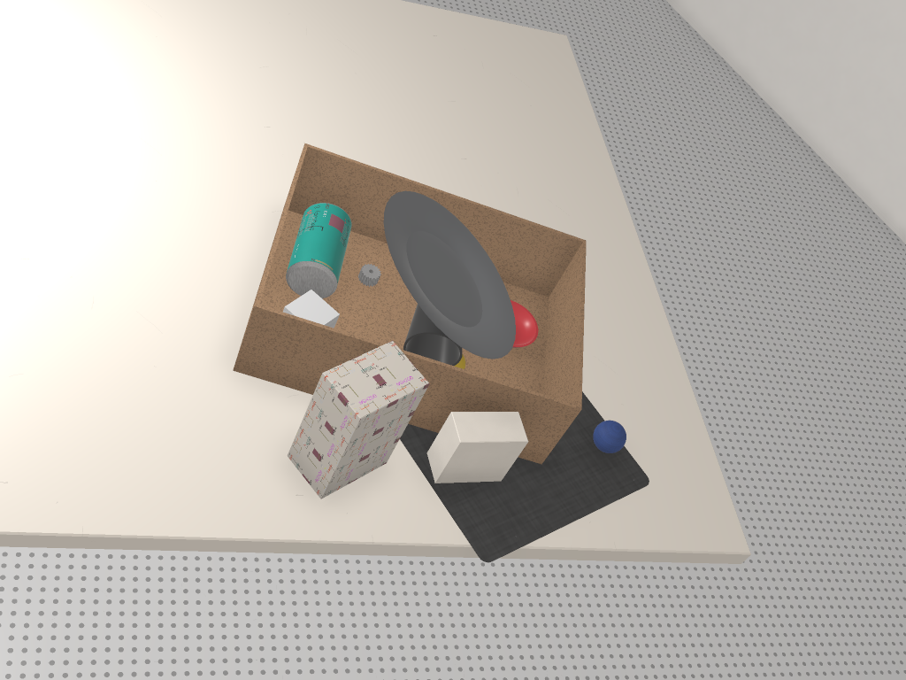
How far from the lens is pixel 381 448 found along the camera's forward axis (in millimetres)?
1277

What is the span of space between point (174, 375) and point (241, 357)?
0.079 metres

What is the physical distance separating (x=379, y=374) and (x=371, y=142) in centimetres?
60.3

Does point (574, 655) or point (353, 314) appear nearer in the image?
point (353, 314)

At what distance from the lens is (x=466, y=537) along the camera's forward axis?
130.4 centimetres

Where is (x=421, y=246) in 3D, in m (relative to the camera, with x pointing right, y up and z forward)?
(-0.039, 0.116, 1.400)

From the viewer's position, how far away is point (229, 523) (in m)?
1.211

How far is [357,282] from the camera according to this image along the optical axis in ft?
4.919

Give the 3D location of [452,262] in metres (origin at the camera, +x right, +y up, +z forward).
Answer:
(-0.001, 0.100, 1.443)

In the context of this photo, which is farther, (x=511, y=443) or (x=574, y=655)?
(x=574, y=655)

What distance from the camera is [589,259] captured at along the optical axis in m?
1.702

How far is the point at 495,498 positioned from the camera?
4.441ft

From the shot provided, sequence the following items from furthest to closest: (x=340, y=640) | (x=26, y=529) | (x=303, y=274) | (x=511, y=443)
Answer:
(x=340, y=640), (x=303, y=274), (x=511, y=443), (x=26, y=529)

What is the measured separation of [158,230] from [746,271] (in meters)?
1.984

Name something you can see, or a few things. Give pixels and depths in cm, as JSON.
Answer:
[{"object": "box", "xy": [477, 446], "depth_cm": 129.1}, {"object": "can", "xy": [319, 250], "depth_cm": 141.8}]

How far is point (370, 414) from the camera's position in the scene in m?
1.166

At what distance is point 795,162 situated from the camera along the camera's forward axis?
3.487 m

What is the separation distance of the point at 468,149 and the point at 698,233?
1.457 metres
